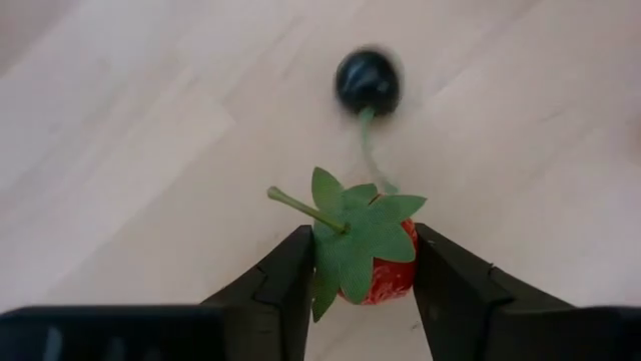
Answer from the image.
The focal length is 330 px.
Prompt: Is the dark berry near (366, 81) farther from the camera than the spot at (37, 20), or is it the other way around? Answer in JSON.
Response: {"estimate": "spot at (37, 20)"}

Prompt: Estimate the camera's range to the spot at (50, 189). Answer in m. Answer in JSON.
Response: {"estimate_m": 0.136}

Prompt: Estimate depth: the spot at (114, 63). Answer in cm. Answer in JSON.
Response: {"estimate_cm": 13.7}

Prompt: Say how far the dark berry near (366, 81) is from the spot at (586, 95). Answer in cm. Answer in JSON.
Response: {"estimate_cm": 8.6}

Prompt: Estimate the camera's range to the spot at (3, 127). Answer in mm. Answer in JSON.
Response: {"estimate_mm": 140}

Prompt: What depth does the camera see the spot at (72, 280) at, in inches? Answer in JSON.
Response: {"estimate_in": 5.2}

